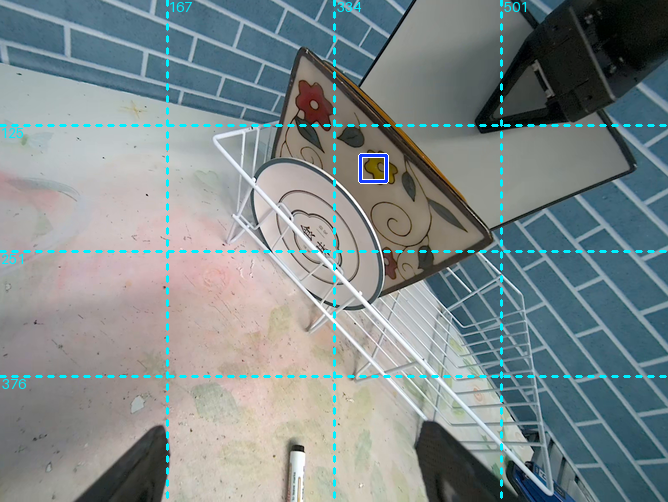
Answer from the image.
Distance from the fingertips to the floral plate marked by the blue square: 23.2 cm.
